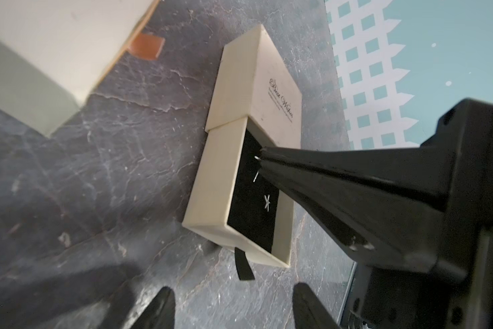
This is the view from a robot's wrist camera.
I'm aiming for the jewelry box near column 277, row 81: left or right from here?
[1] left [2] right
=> 2
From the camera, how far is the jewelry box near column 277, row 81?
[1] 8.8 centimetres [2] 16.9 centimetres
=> 2
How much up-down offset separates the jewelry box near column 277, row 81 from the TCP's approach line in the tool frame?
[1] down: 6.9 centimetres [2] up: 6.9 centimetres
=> 2
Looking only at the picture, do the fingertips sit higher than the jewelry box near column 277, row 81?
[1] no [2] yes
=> 1
